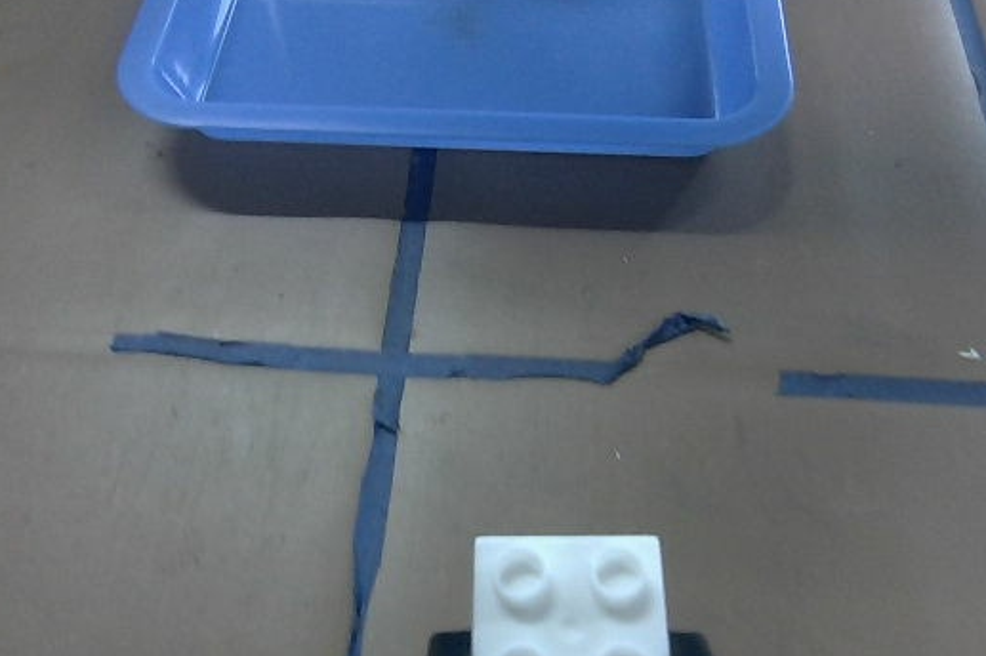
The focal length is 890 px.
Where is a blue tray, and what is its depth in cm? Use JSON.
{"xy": [517, 31], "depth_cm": 40.3}
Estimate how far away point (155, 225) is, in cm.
34.7
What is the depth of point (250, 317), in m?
0.324
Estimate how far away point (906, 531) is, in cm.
27.9
